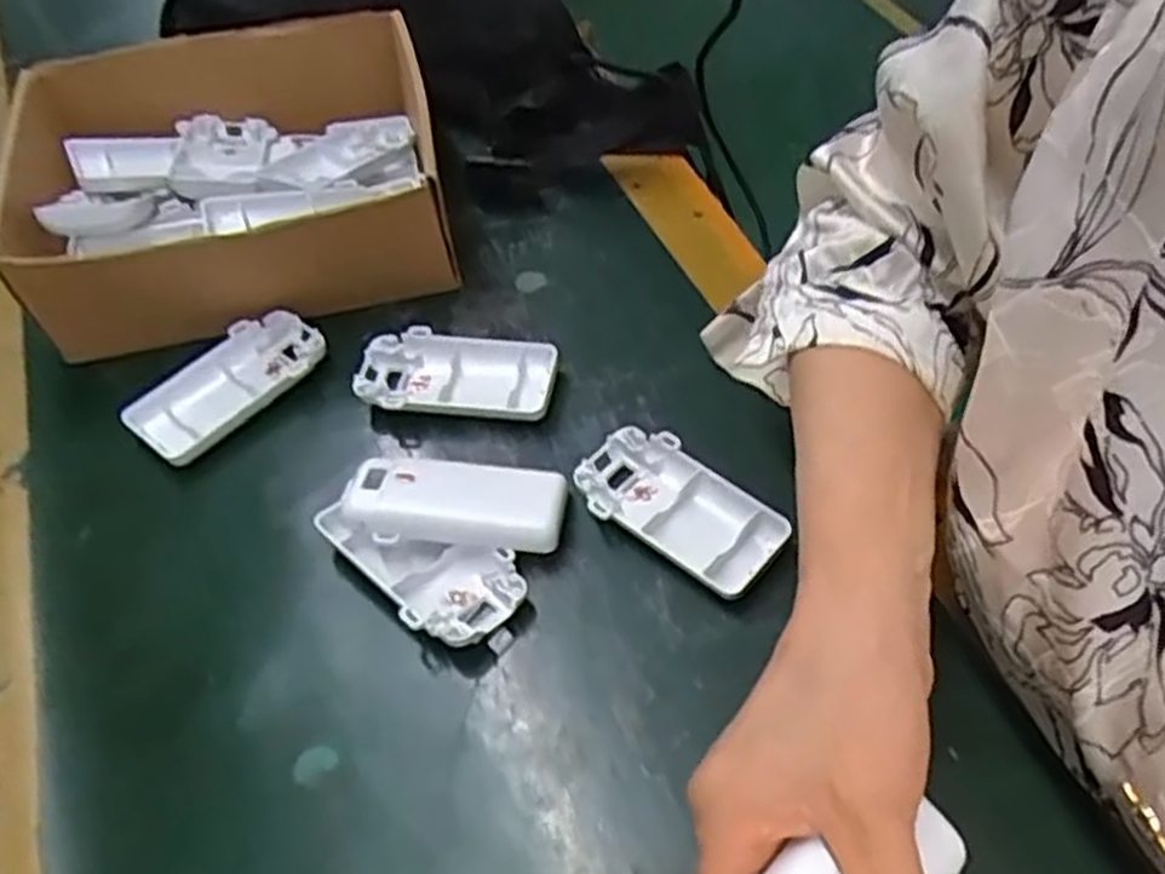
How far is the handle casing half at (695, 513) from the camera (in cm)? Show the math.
Edges: (597, 449), (764, 573)
Real span ≈ 9.2 cm
Span in the image = √((764 - 597)² + (573 - 449)²) = 208 px
Focal length ≈ 900 px
Distance = focal length · real span / span in the image = 900 · 9.2 / 208 = 39.8 cm
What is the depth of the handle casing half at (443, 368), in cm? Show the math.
Edges: (359, 365), (556, 381)
Real span ≈ 9.8 cm
Span in the image = √((556 - 359)² + (381 - 365)²) = 198 px
Distance = focal length · real span / span in the image = 900 · 9.8 / 198 = 44.5 cm
